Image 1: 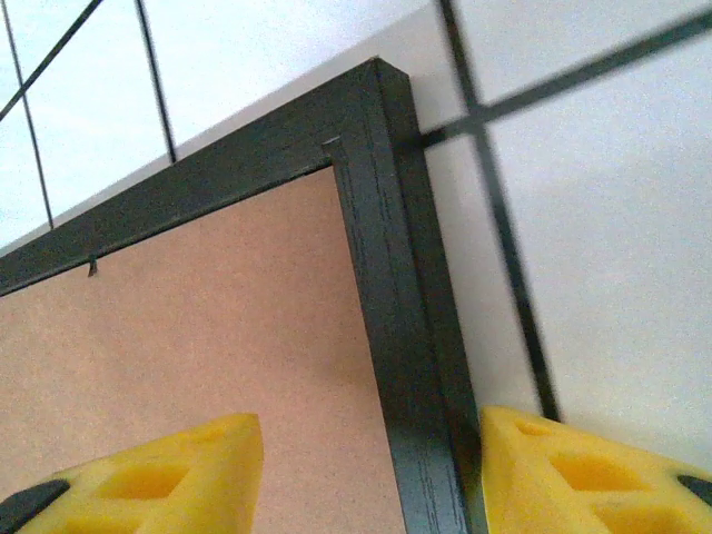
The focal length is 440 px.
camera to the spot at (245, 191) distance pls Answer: approximately 4.4 in
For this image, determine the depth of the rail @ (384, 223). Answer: approximately 3.5 in
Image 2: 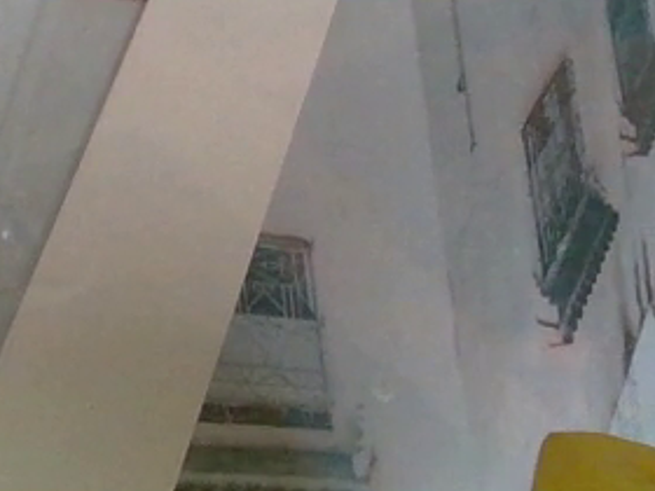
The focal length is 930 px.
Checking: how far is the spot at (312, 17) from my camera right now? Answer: approximately 5.0 in
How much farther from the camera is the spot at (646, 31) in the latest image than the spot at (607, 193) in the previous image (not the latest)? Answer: 3.1 in
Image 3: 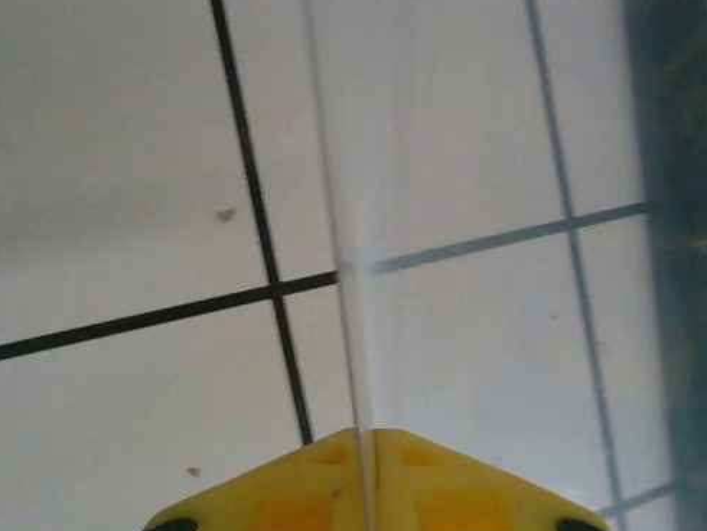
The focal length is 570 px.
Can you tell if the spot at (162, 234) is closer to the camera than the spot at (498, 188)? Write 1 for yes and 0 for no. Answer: 1
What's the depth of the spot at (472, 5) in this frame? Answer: approximately 6.9 in
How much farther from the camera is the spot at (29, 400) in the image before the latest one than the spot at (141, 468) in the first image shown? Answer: 1.3 in
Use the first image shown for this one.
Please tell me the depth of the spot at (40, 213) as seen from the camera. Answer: approximately 8.2 in
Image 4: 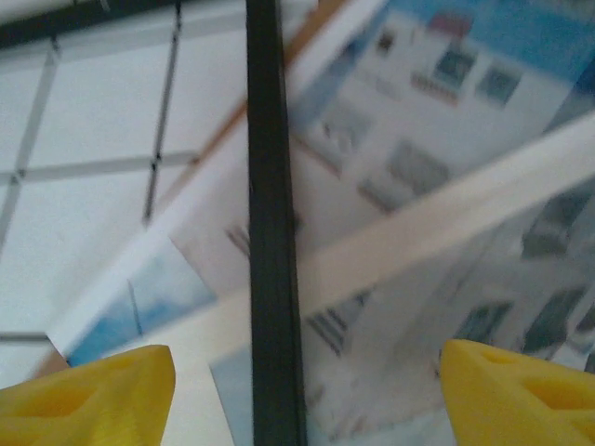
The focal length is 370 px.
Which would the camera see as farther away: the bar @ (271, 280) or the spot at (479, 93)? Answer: the spot at (479, 93)
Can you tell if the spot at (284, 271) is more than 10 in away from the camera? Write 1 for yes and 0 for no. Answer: 0
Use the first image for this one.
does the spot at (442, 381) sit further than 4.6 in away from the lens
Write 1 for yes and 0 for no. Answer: 0
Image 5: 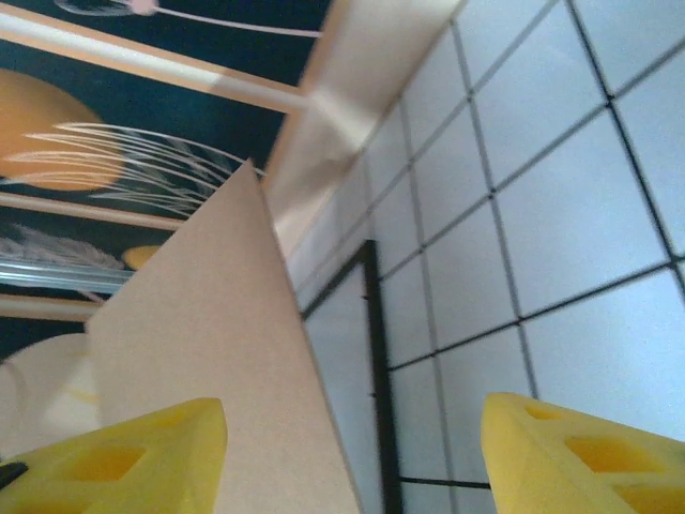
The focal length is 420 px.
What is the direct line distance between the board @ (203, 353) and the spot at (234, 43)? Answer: approximately 12.3 in
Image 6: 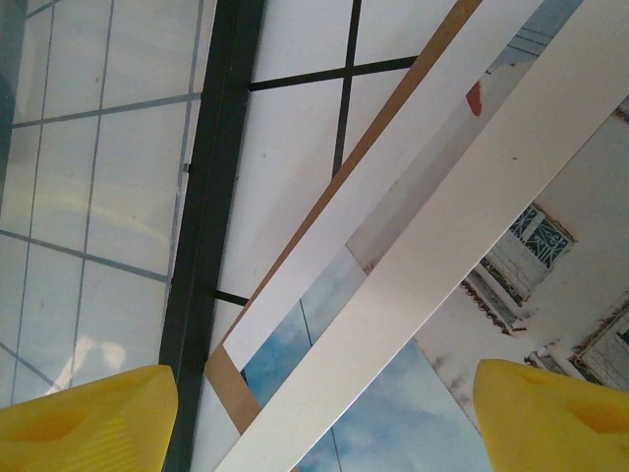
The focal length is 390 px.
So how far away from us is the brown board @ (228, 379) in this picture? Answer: approximately 7.0 in
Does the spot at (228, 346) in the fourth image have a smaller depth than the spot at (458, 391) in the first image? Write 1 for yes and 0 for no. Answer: 0
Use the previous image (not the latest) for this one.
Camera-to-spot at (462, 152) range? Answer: approximately 14.2 in
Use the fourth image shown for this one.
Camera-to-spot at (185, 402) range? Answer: approximately 6.4 in
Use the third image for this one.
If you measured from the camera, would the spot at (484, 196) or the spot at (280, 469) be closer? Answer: the spot at (280, 469)
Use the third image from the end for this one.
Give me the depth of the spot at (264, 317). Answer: approximately 6.0 in
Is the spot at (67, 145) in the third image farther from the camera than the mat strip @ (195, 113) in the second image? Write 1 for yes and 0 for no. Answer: 1
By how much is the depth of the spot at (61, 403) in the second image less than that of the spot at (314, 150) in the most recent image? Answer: 2.2 in
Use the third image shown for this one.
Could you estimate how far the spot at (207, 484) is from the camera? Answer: approximately 6.3 in
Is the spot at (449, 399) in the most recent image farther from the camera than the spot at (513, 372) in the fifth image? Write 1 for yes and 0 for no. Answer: 0
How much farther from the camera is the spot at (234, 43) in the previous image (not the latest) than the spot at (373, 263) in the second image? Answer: 11.8 in
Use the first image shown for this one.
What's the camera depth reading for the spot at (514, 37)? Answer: approximately 3.4 in
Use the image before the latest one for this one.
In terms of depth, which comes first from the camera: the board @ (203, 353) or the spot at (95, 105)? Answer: the board @ (203, 353)
